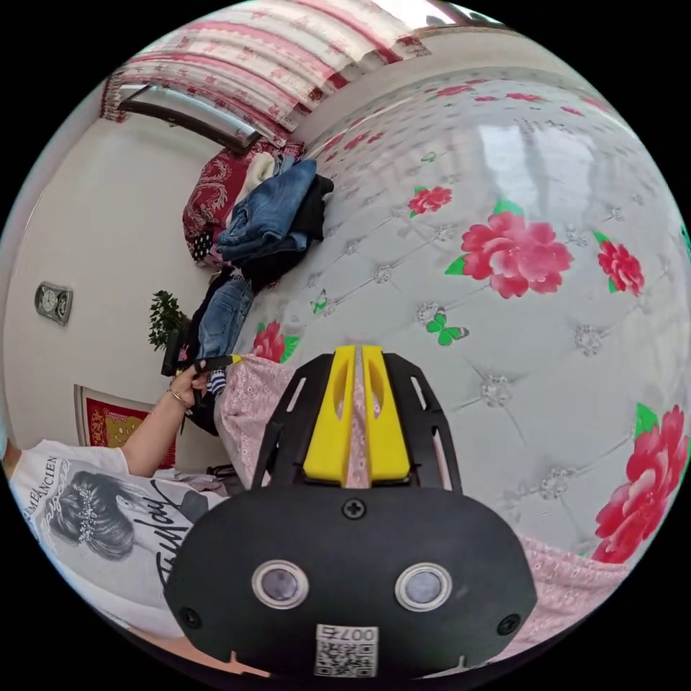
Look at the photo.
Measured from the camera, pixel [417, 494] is 4.6 cm away.
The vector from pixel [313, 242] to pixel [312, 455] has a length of 54.9 cm.
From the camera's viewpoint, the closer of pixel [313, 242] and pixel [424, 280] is pixel [424, 280].
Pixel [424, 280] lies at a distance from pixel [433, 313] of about 5.4 cm.
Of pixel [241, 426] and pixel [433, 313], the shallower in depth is pixel [433, 313].
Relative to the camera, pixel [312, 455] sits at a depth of 6.4 cm.
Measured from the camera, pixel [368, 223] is 36.8 cm away.
